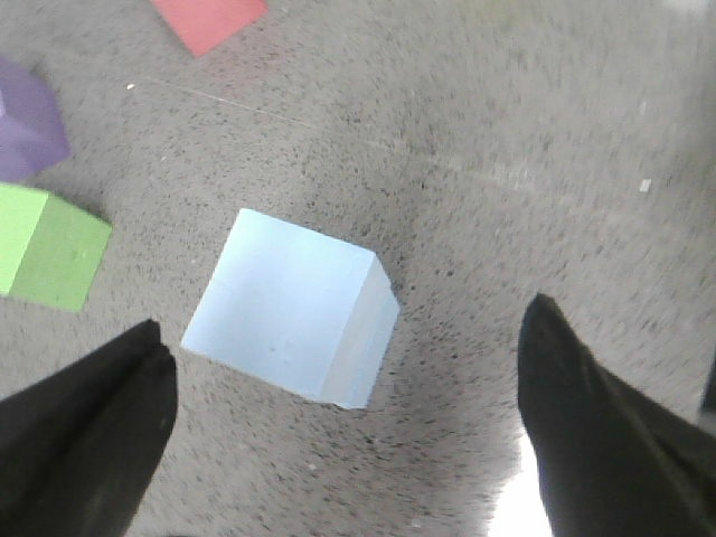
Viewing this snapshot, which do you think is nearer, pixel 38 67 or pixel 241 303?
pixel 241 303

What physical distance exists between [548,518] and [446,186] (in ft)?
0.84

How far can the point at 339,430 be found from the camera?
0.996ft

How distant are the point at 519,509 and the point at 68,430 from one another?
0.865 feet

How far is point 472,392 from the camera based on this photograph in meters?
0.30

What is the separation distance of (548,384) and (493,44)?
0.31m

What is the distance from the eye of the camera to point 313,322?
0.20 metres

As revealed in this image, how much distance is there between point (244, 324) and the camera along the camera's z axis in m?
0.21

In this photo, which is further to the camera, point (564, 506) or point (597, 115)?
point (597, 115)

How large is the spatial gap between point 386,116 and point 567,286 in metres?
0.15

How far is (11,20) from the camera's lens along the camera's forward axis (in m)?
0.43

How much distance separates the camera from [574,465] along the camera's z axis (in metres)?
0.09

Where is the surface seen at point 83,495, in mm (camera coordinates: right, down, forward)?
(-37, 33, 74)

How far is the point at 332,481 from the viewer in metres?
0.30

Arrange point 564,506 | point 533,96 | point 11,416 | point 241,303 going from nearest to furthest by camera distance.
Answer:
1. point 11,416
2. point 564,506
3. point 241,303
4. point 533,96

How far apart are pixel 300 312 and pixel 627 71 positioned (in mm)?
261

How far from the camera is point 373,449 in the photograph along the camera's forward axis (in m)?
0.30

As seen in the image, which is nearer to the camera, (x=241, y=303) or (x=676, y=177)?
(x=241, y=303)

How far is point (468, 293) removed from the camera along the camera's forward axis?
0.31 metres

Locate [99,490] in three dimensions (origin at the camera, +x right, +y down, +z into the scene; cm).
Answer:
(-3.6, 3.5, 7.7)

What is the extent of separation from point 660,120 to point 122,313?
34.5cm

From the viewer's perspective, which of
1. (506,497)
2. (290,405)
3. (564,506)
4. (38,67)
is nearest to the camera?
(564,506)

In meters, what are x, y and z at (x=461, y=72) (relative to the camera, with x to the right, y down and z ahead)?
(0.066, -0.110, 0.354)
